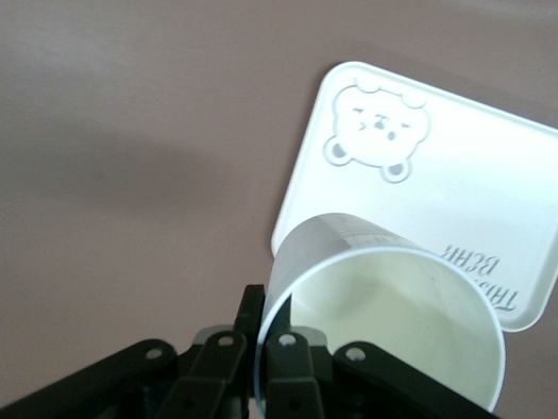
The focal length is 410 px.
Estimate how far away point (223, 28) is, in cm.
39.8
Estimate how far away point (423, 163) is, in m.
0.42
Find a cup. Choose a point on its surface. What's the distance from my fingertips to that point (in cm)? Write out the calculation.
Where the fingertips would meet: pixel (266, 324), depth ≈ 16.4 cm
Cup: pixel (358, 283), depth ≈ 19.9 cm
Ahead = object depth − fingertip depth = 19.9 − 16.4 = 3.5 cm
Right of the fingertips ≈ 4.2 cm
Down from the fingertips ≈ -0.7 cm
Total distance = √(ahead² + right² + down²) = √(3.5² + 4.2² + (-0.7)²) = 5.5 cm
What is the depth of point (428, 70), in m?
0.41
